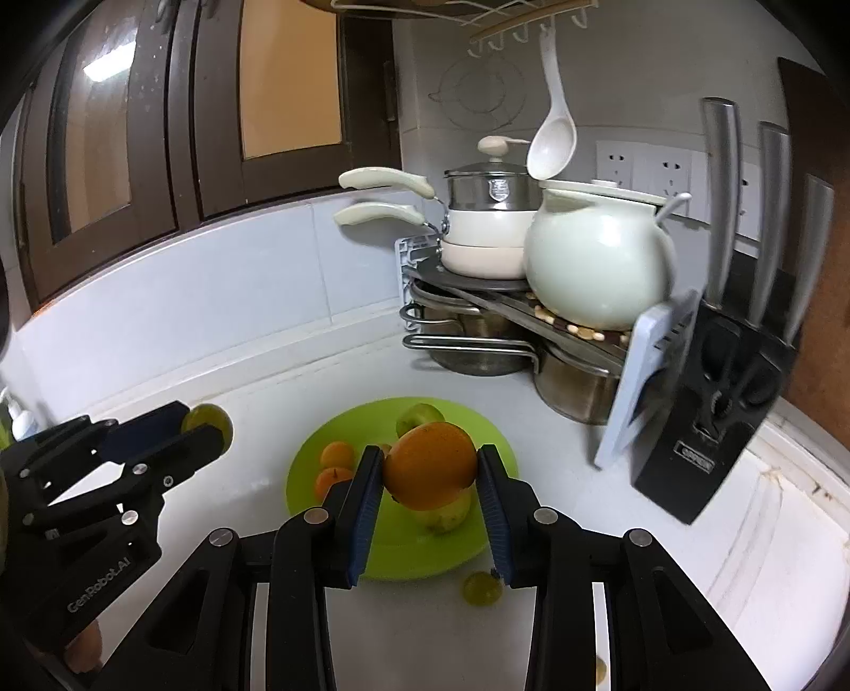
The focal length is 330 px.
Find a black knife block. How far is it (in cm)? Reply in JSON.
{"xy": [689, 464], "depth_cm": 20.7}
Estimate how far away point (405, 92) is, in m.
0.412
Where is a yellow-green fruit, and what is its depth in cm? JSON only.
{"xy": [444, 519], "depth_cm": 22.3}
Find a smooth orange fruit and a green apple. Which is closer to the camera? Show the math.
Smooth orange fruit: at (432, 464), depth ≈ 10.4 cm
Green apple: at (420, 413), depth ≈ 31.1 cm
Comparison: 10.4 < 31.1
Answer: smooth orange fruit
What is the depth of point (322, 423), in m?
0.378
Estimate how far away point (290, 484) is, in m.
0.275
